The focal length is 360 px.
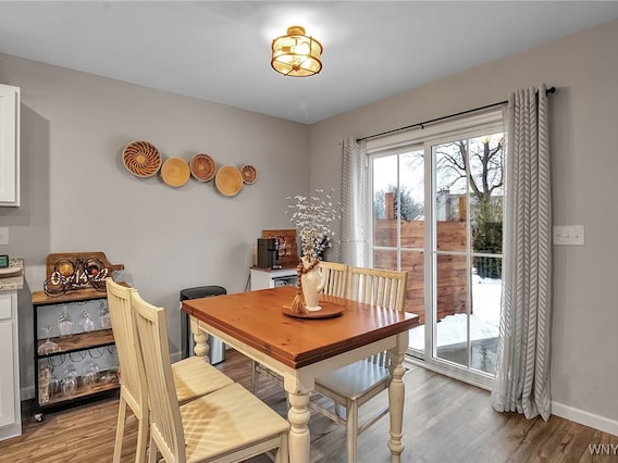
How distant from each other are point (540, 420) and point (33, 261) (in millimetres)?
3608

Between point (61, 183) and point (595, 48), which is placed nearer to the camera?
point (595, 48)

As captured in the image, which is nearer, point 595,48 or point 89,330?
point 595,48

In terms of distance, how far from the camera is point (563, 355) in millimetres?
2331

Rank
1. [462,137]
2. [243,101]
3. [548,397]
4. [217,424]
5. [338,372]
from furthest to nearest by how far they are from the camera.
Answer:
[243,101], [462,137], [548,397], [338,372], [217,424]

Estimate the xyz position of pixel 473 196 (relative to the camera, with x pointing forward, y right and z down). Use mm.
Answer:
(2855, 1301, -280)

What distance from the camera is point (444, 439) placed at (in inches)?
82.2

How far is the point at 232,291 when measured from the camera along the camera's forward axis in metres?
3.64

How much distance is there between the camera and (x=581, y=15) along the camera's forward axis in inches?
82.0

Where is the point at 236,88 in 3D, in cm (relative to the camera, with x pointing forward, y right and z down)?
(315, -64, -126)

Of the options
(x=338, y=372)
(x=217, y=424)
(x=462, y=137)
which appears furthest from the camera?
(x=462, y=137)

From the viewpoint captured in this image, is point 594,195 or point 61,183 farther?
point 61,183

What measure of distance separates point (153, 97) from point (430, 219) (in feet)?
8.63

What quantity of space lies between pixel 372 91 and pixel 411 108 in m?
0.38

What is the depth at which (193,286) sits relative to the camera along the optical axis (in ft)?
11.1

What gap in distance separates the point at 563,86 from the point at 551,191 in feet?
2.21

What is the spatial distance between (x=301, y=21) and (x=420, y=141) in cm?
154

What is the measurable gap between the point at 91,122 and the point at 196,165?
88cm

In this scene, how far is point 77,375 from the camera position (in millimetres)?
2651

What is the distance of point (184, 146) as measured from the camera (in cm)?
331

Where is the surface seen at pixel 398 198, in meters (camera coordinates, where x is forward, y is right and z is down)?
(3.42, 0.85, -0.32)

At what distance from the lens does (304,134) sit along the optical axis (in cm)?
428

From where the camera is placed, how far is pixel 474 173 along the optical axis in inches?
112
